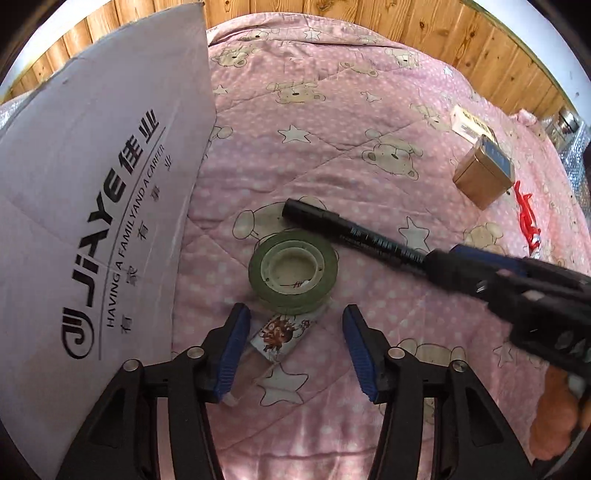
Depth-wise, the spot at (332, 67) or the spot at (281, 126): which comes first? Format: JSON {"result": "spot at (281, 126)"}
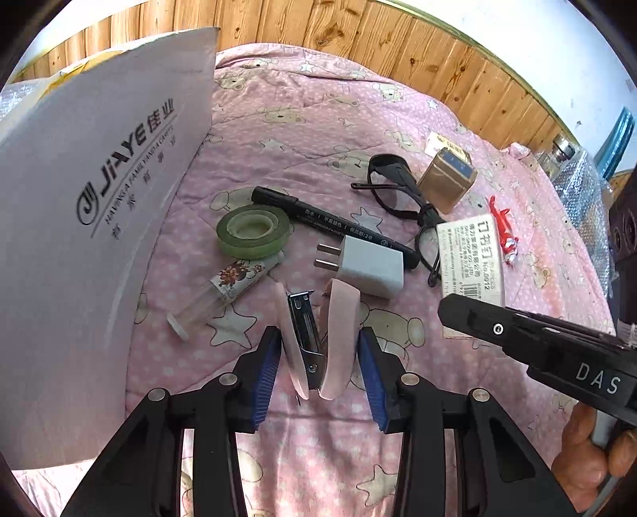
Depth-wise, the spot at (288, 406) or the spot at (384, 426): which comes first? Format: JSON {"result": "spot at (384, 426)"}
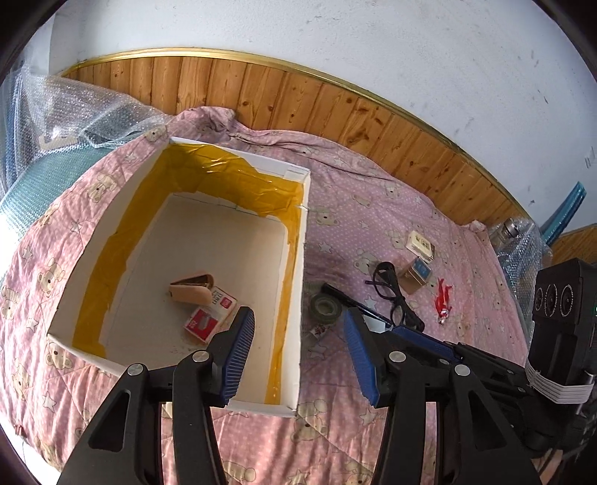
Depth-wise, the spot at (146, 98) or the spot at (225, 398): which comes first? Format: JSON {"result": "spot at (225, 398)"}
